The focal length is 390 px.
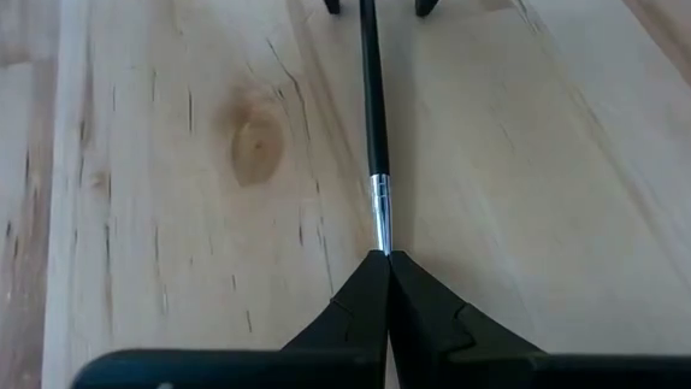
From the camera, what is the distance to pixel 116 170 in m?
0.12

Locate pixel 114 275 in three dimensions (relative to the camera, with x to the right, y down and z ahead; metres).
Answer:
(-0.060, 0.021, 0.102)

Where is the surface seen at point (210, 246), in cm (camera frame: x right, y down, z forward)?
(-3.6, 1.4, 10.4)

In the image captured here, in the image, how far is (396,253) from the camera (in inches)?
4.03

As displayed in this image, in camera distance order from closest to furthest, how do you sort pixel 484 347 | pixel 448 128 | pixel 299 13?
pixel 484 347, pixel 448 128, pixel 299 13

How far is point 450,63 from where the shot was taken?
0.13 metres

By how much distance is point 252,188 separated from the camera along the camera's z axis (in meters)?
0.11

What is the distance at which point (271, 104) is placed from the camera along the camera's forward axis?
12.2cm

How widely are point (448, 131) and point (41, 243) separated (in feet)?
0.39

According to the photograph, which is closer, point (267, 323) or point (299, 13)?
point (267, 323)

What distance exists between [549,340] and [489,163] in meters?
0.05

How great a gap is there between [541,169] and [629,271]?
3.4 cm

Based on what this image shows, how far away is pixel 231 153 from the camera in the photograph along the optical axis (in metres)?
0.12

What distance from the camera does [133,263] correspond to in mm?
103

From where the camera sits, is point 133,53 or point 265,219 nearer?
point 265,219

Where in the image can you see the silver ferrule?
(382, 227)

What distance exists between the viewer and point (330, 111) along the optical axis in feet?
0.40

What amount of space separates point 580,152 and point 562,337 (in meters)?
0.05

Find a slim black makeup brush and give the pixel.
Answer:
(373, 118)
